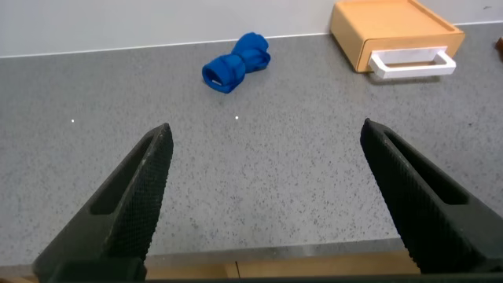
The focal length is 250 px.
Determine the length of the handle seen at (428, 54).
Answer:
0.140 m.
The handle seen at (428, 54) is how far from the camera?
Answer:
0.461 m.
